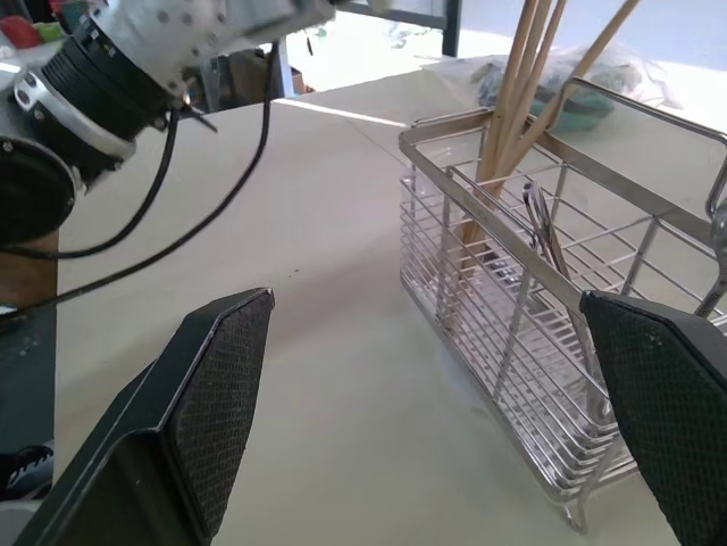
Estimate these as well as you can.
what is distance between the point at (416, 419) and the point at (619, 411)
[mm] 216 mm
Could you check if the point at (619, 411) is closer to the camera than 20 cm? yes
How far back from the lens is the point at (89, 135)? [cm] 24.2 cm
